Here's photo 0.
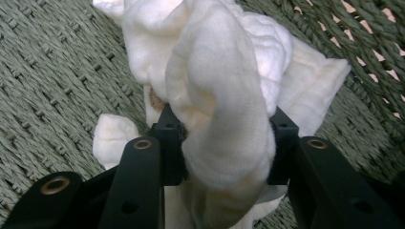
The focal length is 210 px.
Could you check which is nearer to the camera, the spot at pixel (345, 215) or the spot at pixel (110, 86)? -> The spot at pixel (345, 215).
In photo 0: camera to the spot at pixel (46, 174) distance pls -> 119 mm.
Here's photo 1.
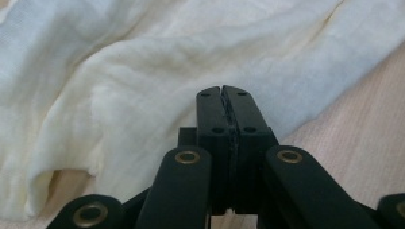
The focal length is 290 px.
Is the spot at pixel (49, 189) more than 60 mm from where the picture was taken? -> Yep.
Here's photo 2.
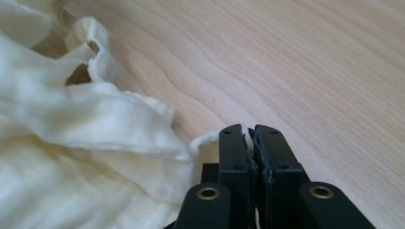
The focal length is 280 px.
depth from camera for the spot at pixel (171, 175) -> 102 mm.
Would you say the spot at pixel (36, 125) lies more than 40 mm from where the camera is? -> Yep.
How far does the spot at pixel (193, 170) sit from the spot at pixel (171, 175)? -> 8 mm.
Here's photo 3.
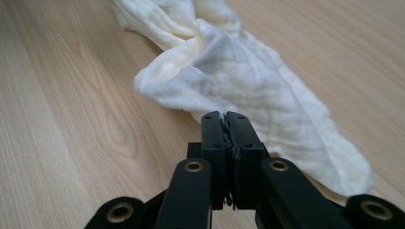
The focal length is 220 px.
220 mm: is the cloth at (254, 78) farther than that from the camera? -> Nope.
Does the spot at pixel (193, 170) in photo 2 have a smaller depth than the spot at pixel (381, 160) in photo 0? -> Yep.
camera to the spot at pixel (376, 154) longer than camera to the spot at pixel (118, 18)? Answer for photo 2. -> Nope.
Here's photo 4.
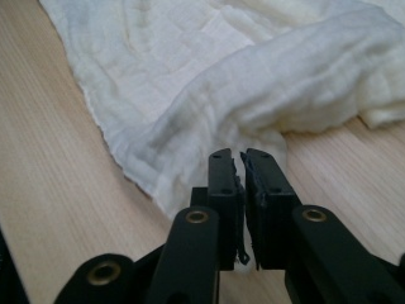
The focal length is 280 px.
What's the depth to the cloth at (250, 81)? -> 116 mm.
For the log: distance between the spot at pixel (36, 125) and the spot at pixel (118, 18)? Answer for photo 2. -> 128 mm.
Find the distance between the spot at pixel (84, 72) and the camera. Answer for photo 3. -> 192 mm.
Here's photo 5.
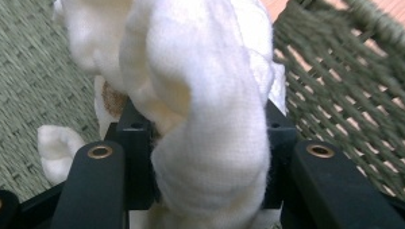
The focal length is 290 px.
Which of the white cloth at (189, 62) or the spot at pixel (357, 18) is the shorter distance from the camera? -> The white cloth at (189, 62).
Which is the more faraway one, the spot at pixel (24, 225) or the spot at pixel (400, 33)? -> The spot at pixel (400, 33).
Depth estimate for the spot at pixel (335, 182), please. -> 67 mm.
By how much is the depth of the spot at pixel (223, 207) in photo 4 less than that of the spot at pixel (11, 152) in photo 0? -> 44 mm.
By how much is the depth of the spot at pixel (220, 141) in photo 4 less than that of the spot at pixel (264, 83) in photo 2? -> 46 mm.
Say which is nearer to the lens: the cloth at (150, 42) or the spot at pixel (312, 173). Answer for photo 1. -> The spot at pixel (312, 173).
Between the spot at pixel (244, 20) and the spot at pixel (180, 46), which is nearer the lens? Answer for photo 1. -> The spot at pixel (180, 46).
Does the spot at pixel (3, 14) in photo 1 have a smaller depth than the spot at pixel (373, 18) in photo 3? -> Yep.
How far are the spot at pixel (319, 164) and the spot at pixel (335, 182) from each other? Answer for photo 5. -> 7 mm.
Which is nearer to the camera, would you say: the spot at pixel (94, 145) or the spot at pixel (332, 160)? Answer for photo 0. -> The spot at pixel (332, 160).
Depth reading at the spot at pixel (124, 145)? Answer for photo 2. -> 96 mm.
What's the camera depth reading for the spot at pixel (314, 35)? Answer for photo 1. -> 128 mm.
